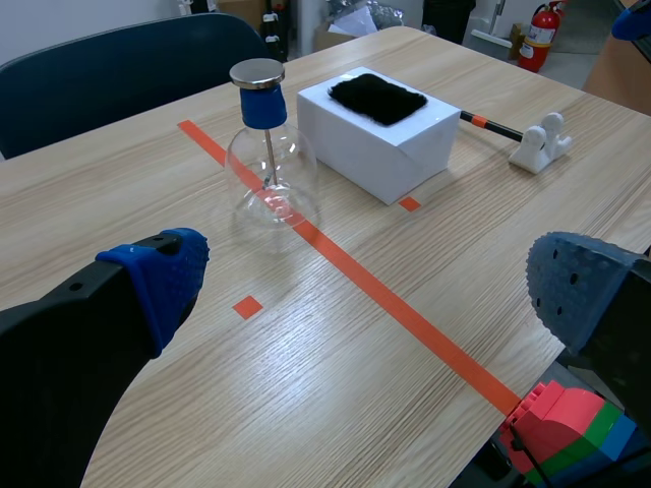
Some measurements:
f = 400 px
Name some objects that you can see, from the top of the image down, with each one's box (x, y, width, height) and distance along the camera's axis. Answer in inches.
1. red fire extinguisher: [519, 0, 48, 72], 84.3 in
2. dark blue chair: [0, 13, 270, 146], 21.9 in
3. cardboard box: [314, 21, 42, 30], 90.4 in
4. cardboard box: [508, 23, 18, 37], 91.4 in
5. white box: [298, 67, 163, 137], 16.3 in
6. black stick: [461, 111, 62, 31], 20.7 in
7. white plastic holder: [509, 113, 64, 61], 18.3 in
8. clear glass jar: [226, 124, 92, 105], 14.6 in

